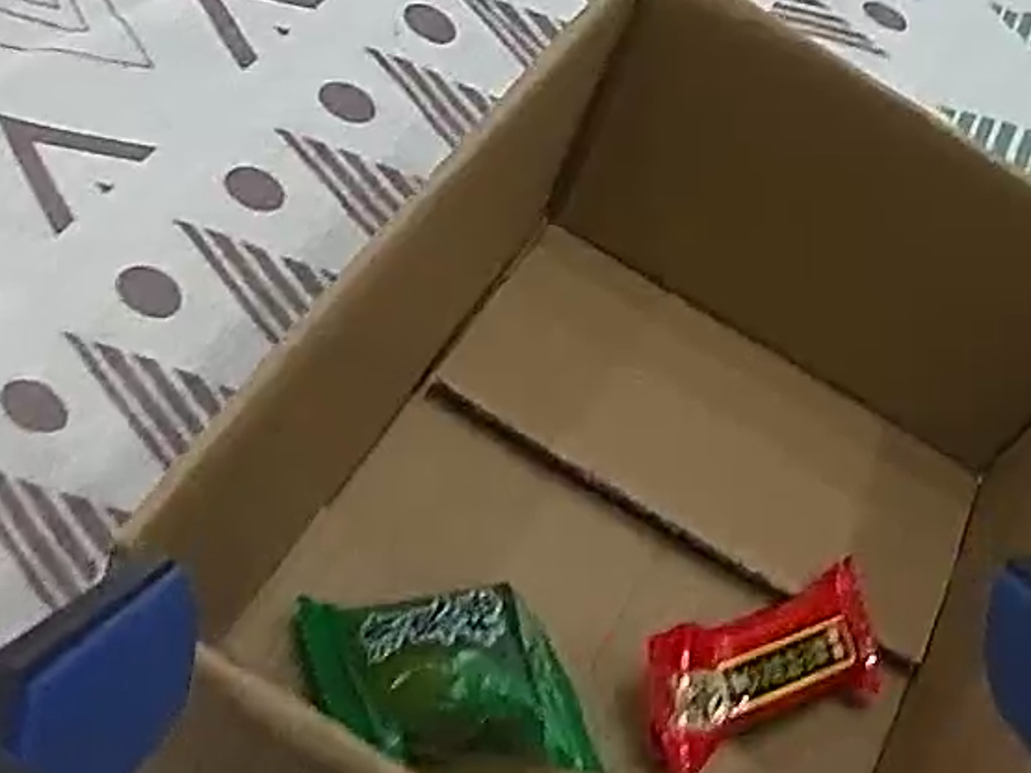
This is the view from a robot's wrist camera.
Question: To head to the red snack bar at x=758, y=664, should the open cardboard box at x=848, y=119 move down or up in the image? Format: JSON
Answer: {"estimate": "down"}

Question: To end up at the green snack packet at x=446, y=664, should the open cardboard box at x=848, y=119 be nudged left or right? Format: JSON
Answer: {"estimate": "left"}

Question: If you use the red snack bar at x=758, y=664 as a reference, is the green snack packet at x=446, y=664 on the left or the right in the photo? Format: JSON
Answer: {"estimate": "left"}

